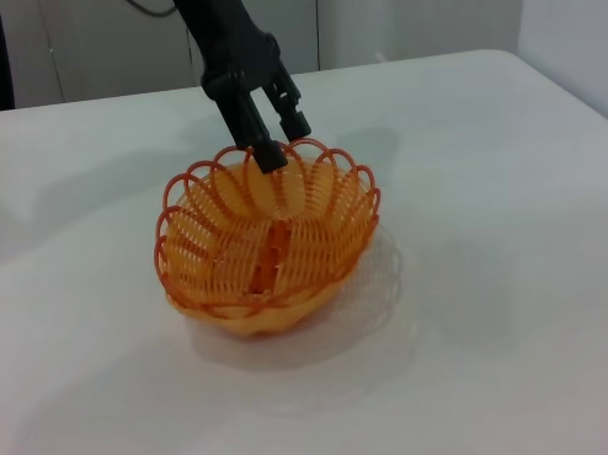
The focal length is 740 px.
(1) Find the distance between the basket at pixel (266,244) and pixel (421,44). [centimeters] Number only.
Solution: 70.1
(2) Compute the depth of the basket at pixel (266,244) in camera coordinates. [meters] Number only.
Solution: 0.508
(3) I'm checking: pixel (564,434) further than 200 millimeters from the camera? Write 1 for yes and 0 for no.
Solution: 1
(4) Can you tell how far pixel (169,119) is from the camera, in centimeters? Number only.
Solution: 69.8
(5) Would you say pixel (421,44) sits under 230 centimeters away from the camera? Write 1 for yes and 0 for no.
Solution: 1
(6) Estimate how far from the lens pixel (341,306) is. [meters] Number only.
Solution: 0.469
